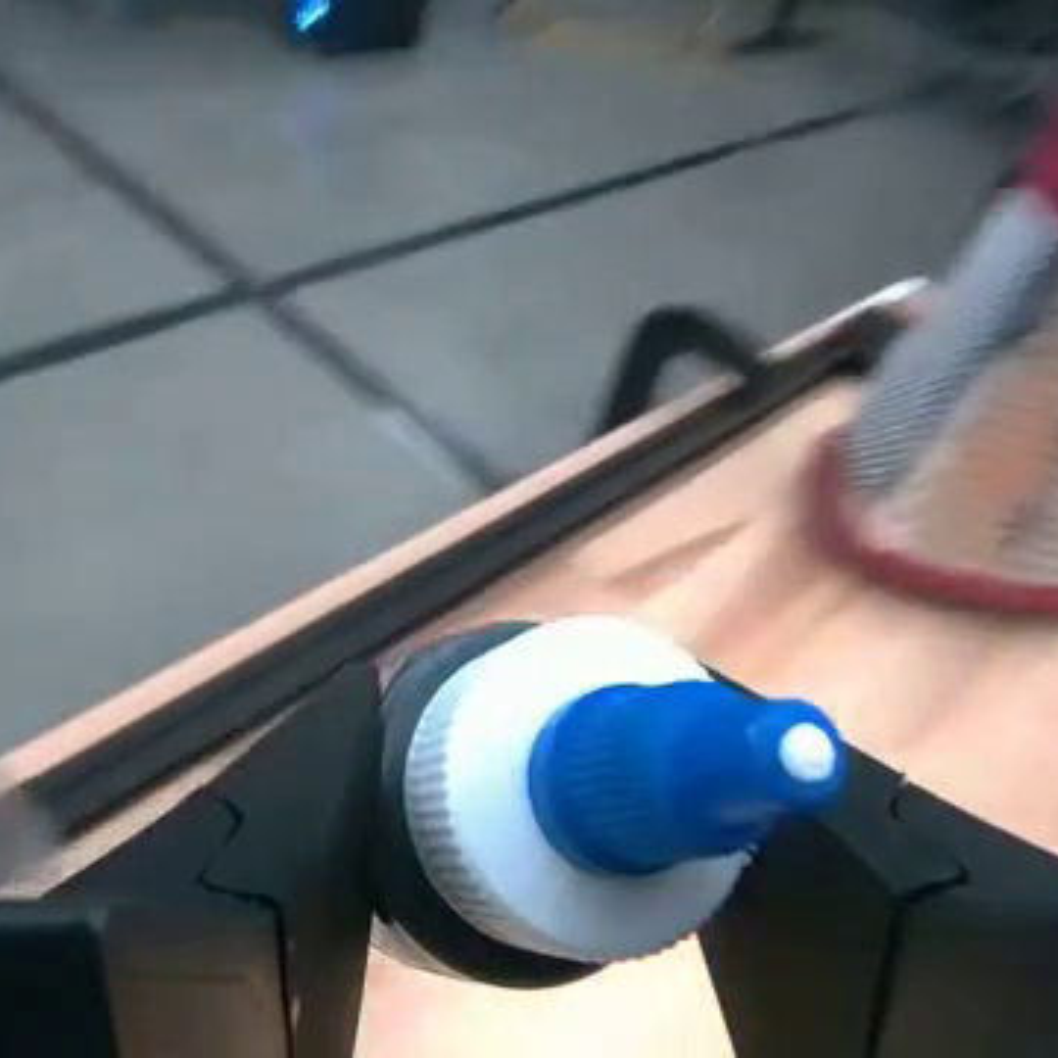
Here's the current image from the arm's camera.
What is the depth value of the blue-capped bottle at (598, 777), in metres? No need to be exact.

Around 0.07 m.

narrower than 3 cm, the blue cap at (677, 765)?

Yep.

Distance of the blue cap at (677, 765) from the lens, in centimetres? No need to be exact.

Around 6 cm.

